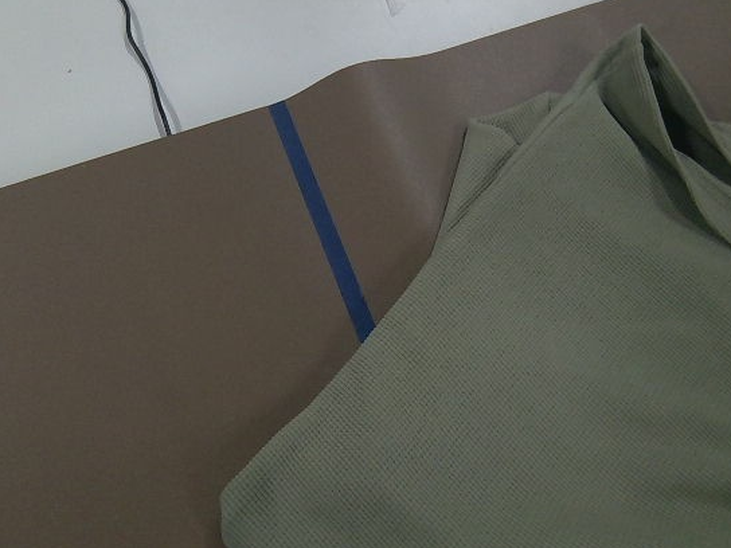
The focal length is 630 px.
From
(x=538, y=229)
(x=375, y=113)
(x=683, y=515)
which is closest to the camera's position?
(x=683, y=515)

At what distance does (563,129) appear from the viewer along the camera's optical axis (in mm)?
354

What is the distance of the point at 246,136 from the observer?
0.354 metres

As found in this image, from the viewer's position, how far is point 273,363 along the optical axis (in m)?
0.305

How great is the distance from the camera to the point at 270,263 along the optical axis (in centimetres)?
32.5

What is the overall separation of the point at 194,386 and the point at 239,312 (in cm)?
4.2

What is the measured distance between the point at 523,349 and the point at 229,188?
177 mm

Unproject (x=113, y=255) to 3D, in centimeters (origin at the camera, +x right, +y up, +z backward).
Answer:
(-13.4, 1.0, -32.7)

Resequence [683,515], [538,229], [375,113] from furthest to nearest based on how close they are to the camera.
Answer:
[375,113]
[538,229]
[683,515]

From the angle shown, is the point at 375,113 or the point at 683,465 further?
the point at 375,113

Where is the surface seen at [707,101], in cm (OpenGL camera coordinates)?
(19.8, 10.0, -36.8)

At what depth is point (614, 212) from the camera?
33.9cm

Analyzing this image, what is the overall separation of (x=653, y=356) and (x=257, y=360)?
0.630 ft

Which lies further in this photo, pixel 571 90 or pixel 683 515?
pixel 571 90

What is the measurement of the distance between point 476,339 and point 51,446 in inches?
8.24

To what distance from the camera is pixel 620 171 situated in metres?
0.349

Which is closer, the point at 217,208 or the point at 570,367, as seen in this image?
the point at 570,367

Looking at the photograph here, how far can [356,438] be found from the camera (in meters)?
0.289

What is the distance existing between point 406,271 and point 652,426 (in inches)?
5.34

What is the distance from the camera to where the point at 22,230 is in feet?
1.091

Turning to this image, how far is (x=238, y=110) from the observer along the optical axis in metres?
0.486

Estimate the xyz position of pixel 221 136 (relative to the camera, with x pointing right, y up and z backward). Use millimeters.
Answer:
(-83, 79, -355)

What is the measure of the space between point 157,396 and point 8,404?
0.073m
